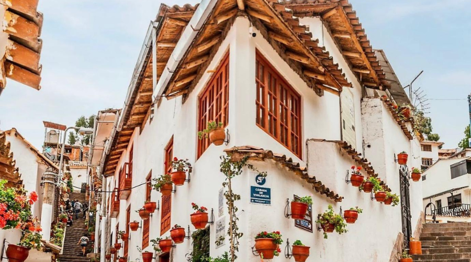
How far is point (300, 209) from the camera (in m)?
9.844
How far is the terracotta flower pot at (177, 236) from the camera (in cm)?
1165.6
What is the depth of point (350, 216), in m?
12.016
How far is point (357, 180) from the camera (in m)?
12.656
